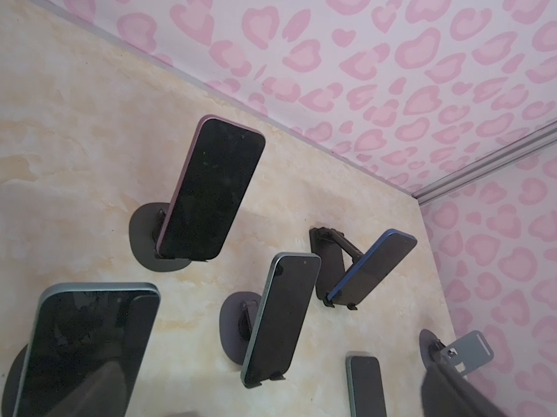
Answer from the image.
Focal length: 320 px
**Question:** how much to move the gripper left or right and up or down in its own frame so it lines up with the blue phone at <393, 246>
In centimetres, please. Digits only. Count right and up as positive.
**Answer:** (17.3, -16.4)

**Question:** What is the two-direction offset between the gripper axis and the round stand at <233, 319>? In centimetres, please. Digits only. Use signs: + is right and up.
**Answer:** (-4.6, -21.4)

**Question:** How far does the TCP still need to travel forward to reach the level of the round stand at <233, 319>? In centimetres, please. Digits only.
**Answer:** 23.1

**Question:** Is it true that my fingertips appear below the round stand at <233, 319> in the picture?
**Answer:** yes

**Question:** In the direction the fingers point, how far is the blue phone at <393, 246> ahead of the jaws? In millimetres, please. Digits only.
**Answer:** 304

